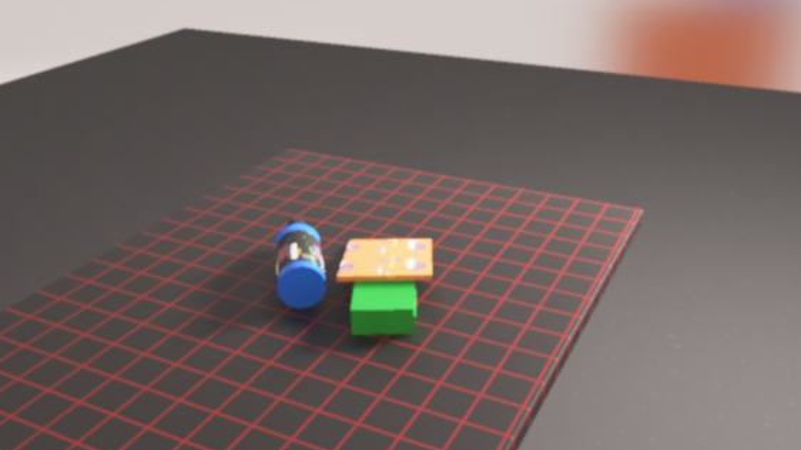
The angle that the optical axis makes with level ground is 26°.
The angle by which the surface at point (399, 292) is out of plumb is 90°.
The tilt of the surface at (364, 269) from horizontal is 11°.
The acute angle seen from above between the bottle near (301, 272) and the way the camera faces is 8°.
